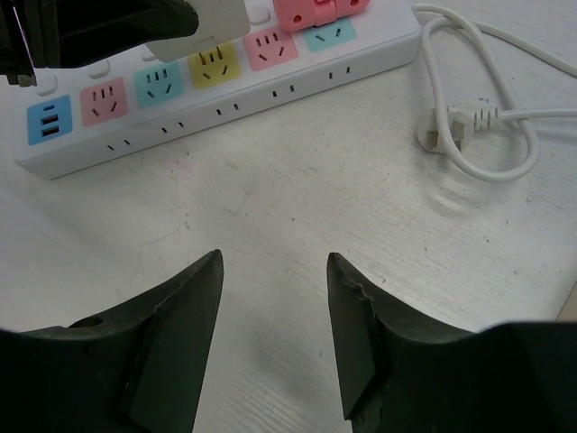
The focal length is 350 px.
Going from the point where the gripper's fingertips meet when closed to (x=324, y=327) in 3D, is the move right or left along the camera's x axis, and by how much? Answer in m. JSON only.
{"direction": "right", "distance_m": 0.028}

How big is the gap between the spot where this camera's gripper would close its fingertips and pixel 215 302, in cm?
2.9

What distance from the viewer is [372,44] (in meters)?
0.240

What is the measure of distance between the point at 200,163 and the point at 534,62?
0.830 feet

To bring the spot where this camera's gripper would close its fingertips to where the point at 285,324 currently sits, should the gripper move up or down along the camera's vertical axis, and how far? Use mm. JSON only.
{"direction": "down", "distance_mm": 47}

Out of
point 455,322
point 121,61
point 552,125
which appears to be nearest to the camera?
point 455,322

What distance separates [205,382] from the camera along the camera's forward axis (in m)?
0.215

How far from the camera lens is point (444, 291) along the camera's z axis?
21.3 cm

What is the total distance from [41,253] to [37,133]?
88 mm

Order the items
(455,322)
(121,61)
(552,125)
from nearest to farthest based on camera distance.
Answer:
(455,322)
(552,125)
(121,61)

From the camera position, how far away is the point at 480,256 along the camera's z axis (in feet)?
0.711

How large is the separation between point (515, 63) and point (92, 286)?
13.45 inches

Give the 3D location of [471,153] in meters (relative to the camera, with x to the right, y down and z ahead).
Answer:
(0.124, -0.046, 0.237)

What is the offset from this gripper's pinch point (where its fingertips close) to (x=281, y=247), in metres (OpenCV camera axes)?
(0.002, 0.000, 0.085)

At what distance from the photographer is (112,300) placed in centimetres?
23.9

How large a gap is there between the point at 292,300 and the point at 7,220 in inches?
9.06

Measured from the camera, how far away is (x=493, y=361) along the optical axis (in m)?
0.036

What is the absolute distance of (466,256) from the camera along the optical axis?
8.57 inches

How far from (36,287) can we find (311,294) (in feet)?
0.644

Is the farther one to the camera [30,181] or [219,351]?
[30,181]

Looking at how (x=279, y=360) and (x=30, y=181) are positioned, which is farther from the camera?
(x=30, y=181)

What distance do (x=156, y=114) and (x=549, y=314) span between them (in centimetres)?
28.1

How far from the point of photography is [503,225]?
8.68 inches

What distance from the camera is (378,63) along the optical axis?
256 mm

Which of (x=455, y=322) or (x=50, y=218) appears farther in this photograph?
(x=50, y=218)

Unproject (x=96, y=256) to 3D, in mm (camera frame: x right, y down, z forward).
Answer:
(-137, 25, 250)

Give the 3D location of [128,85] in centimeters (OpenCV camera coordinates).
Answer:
(-11.7, -10.0, 25.6)
